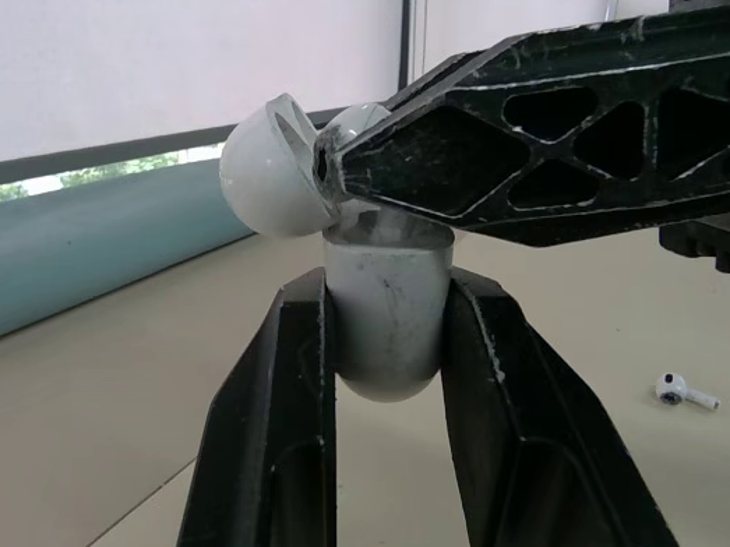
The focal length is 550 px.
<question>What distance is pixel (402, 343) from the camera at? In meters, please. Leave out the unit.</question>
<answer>0.083</answer>
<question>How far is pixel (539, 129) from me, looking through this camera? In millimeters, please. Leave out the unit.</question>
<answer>67</answer>
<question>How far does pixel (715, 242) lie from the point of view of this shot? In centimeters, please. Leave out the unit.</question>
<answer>10.3</answer>
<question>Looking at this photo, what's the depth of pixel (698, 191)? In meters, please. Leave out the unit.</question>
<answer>0.067</answer>
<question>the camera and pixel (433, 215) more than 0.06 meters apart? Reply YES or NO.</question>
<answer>YES.</answer>
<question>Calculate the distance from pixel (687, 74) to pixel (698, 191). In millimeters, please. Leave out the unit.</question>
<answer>14</answer>
